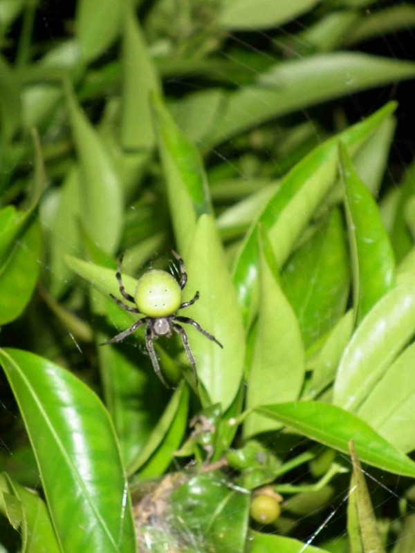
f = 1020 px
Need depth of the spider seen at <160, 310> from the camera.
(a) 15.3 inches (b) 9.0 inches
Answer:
b
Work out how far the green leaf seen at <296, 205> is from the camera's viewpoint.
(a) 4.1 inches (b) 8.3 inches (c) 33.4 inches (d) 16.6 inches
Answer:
b
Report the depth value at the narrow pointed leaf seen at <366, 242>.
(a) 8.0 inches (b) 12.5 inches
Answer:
a
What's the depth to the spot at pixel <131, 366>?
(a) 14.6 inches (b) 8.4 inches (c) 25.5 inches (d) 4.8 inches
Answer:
b
